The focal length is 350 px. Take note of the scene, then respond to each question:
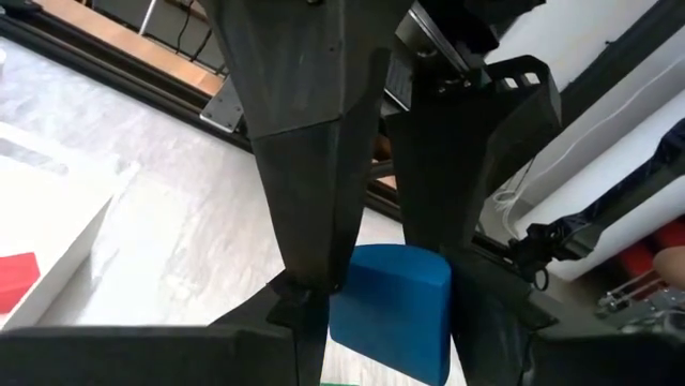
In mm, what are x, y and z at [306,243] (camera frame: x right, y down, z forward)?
(-8, 10, 74)

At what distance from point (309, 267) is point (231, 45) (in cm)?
5.2

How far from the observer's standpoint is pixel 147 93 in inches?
18.74

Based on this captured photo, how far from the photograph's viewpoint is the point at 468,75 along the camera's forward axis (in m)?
0.126

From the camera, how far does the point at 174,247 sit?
358 millimetres

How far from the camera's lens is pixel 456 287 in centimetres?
8.4

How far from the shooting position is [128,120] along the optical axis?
439mm

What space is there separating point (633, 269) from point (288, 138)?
349.3 centimetres

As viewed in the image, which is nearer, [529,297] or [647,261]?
[529,297]

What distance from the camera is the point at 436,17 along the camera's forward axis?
109 mm

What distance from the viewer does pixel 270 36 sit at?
7.0 cm

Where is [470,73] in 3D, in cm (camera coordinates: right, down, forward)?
(4.5, -4.5, 12.5)

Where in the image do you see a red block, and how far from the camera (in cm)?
(16, 281), 23.6 cm

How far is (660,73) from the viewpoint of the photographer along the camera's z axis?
7.560 feet

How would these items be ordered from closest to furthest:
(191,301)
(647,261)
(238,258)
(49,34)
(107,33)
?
1. (191,301)
2. (238,258)
3. (49,34)
4. (107,33)
5. (647,261)

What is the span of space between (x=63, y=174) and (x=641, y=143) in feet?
10.373

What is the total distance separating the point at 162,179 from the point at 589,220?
2.439 feet

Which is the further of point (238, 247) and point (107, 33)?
point (107, 33)
